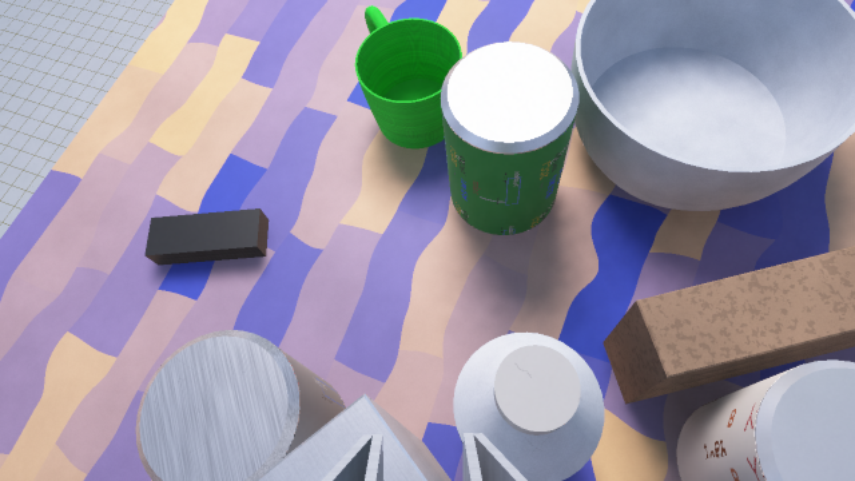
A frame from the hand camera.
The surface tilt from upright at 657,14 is 13 degrees.
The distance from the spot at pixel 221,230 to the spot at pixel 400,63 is 180 mm.
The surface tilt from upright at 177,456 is 90 degrees.
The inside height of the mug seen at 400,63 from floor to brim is 57 mm.
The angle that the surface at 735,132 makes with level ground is 0 degrees.
